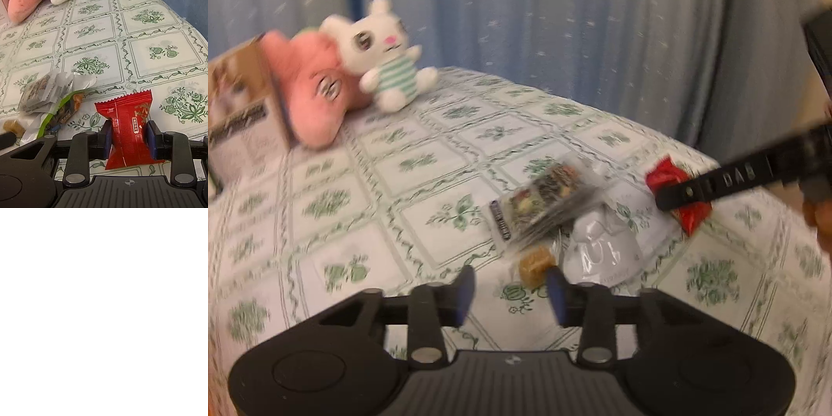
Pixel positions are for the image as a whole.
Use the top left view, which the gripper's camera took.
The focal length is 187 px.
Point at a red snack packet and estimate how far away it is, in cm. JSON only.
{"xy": [127, 124], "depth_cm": 13.1}
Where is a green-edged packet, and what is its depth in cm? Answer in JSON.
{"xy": [61, 114], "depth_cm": 18.0}
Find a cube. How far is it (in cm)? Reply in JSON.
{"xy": [14, 126], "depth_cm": 19.0}
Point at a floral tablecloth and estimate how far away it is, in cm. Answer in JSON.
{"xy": [90, 32], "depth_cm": 29.9}
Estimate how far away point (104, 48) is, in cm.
26.9
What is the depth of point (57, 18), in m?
0.36
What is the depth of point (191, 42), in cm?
25.1
